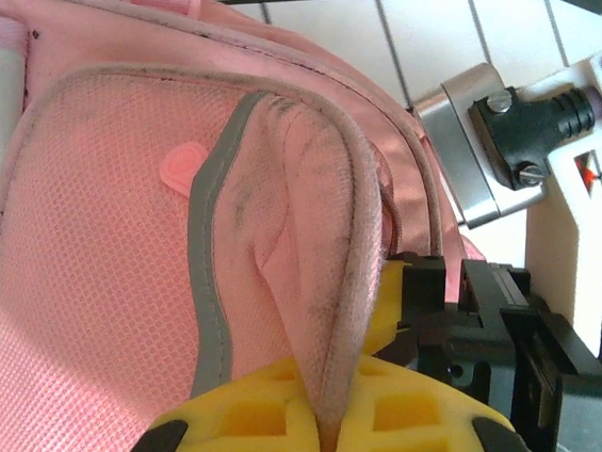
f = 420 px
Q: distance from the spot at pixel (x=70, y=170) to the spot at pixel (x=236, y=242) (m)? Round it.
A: Approximately 0.08 meters
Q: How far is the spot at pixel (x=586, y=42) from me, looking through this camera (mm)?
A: Approximately 423 millimeters
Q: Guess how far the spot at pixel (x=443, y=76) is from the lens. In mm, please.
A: Approximately 354 millimeters
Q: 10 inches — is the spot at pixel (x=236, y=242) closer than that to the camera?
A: Yep
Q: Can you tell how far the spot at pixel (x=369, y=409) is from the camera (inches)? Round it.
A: Approximately 3 inches
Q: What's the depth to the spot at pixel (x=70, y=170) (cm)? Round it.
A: Approximately 17 centimeters
